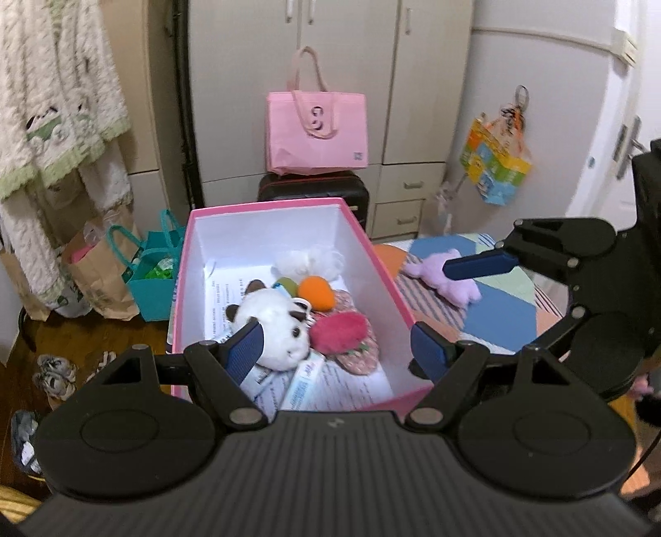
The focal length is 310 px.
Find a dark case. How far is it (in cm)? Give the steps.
Location: (345, 185)
Edges: (264, 175), (368, 203)
Size in the image = sqrt((368 - 264)**2 + (203 - 175)**2) = 108 px
Actual size ~ 36.8 cm
Distance from the camera = focal length * actual size / size in the image = 310 * 36.8 / 108 = 105.6 cm
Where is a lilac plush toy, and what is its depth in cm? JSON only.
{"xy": [460, 293], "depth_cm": 40.5}
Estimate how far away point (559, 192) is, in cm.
75.3
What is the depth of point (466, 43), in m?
0.955
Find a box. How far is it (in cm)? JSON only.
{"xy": [232, 243], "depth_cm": 41.4}
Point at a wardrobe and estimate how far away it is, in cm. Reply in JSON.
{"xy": [400, 53], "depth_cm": 92.9}
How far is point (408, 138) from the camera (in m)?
1.171
